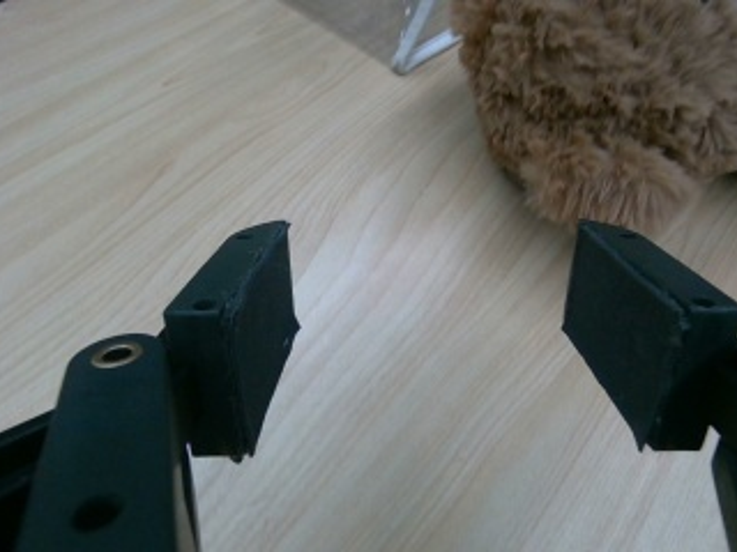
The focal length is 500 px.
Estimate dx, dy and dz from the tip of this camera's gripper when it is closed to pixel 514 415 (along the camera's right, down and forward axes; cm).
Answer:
(4.3, 5.7, 7.9)

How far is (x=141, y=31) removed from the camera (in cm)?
35.9

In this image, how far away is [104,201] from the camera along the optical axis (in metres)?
0.27

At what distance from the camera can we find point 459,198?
25.1 centimetres

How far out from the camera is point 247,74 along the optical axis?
1.057 feet

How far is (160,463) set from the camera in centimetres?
5.7

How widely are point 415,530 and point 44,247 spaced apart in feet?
0.70

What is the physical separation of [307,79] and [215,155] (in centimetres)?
8.2

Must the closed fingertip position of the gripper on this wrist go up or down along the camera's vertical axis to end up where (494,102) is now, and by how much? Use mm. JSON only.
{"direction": "up", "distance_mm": 70}

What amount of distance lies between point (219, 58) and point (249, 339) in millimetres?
303

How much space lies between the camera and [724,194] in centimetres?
24.3

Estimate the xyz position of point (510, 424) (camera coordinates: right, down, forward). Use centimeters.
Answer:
(5.3, 5.6, 18.4)

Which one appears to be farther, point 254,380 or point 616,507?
point 616,507

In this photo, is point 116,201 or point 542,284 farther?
point 116,201

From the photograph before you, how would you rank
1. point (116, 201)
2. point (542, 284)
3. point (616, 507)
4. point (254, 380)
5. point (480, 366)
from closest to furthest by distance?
point (254, 380) → point (616, 507) → point (480, 366) → point (542, 284) → point (116, 201)

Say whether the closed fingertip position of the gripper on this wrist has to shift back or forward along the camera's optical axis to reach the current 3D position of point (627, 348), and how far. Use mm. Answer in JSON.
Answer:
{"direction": "back", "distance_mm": 21}

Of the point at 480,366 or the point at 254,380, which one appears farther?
the point at 480,366

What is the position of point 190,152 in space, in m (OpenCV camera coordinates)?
(-0.098, -0.068, 0.282)

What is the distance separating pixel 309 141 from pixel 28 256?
0.15 meters

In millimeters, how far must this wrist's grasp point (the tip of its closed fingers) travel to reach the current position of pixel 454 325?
109

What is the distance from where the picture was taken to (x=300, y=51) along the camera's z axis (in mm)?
334

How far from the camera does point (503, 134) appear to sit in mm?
214

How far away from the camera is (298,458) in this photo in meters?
0.18

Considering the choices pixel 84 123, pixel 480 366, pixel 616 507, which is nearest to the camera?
pixel 616 507

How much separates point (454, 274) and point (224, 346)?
15.9 centimetres

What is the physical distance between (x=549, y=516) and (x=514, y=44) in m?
0.17

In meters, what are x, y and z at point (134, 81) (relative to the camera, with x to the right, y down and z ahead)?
(-0.147, -0.123, 0.325)
